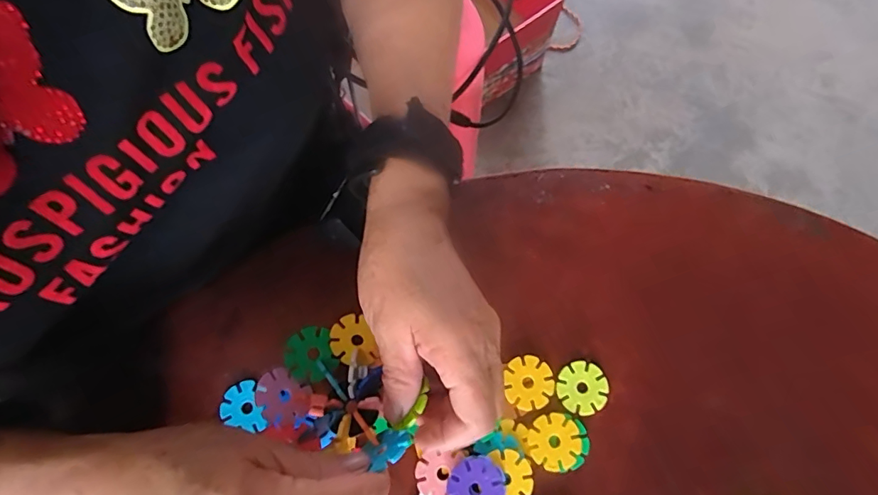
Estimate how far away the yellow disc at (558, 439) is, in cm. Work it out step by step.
Endpoints: (527, 442), (589, 442)
Real size: about 3.7 cm
Size in pixels = 589 - 527 = 62 px
Focal length: about 480 px
Depth = focal length * real size / size in pixels = 480 * 3.7 / 62 = 28.6 cm
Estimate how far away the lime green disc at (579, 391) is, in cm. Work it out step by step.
Endpoints: (582, 359), (582, 416)
Real size: about 3.5 cm
Size in pixels = 416 - 359 = 57 px
Depth = focal length * real size / size in pixels = 480 * 3.5 / 57 = 29.5 cm
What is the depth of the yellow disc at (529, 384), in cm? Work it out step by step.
Endpoints: (526, 354), (526, 412)
Real size: about 3.6 cm
Size in pixels = 412 - 354 = 58 px
Depth = focal length * real size / size in pixels = 480 * 3.6 / 58 = 29.8 cm
